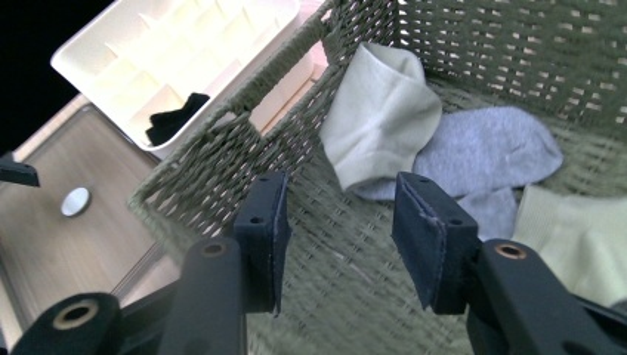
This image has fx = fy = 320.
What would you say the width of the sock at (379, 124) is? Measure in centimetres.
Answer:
8.0 centimetres
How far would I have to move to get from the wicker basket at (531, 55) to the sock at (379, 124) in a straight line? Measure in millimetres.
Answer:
122 millimetres
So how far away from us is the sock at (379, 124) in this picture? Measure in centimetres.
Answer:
23.0 centimetres
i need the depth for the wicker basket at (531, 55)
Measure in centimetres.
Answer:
23.0 centimetres
